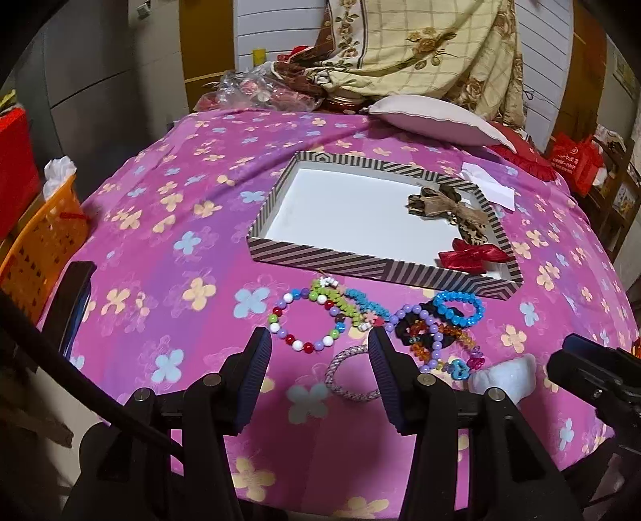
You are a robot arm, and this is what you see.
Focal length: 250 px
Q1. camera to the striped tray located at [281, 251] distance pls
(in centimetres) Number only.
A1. 25.5

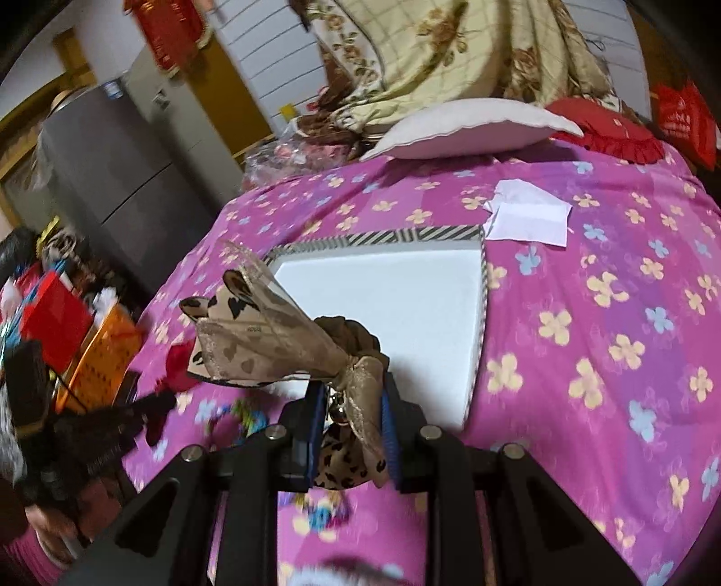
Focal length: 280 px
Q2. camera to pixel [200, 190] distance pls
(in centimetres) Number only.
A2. 150.9

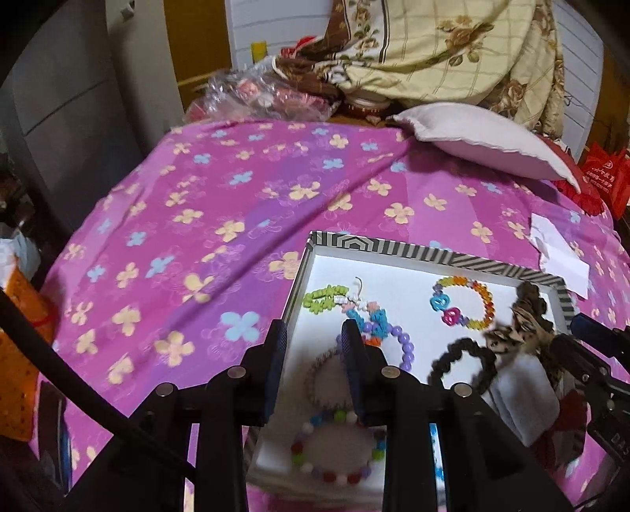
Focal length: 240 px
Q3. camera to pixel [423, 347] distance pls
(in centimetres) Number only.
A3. 19.4

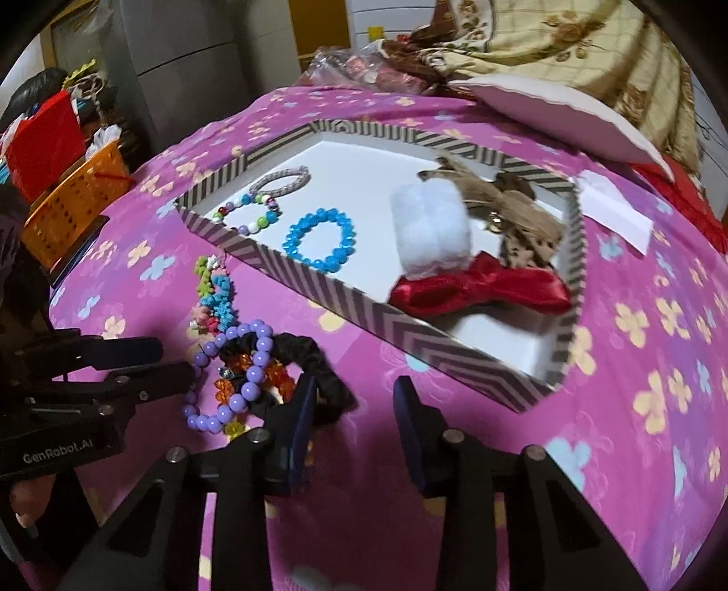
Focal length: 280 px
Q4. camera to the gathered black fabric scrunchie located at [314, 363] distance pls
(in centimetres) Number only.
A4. 13.4

